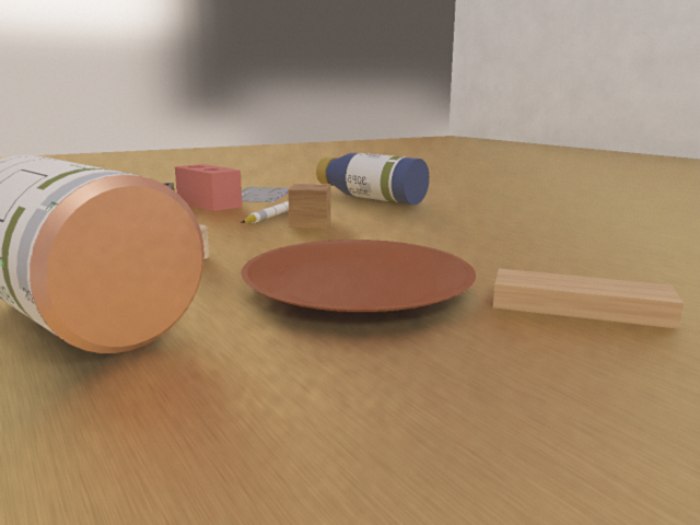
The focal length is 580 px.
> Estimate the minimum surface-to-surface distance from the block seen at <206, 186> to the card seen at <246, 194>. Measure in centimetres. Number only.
0.4
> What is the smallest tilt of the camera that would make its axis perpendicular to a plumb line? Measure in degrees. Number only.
17
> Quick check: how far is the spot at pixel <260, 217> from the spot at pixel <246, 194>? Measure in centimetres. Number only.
13.7
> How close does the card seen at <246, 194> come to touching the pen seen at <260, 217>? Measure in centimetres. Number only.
3.0
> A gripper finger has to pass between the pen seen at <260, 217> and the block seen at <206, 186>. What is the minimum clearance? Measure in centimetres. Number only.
4.4
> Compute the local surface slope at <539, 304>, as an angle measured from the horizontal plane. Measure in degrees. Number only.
90
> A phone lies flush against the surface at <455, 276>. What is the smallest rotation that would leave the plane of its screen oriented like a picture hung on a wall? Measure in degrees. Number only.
70
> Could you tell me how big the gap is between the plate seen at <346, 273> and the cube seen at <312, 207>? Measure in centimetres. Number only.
7.4
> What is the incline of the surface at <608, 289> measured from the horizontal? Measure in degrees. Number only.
0
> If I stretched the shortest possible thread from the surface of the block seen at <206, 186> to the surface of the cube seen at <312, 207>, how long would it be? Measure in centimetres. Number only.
7.8
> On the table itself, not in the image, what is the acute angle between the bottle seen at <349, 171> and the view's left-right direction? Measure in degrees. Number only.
39
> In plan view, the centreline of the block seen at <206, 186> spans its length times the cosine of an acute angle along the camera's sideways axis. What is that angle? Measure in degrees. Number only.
44
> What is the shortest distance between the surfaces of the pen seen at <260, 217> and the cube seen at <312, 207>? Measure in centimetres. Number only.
2.0
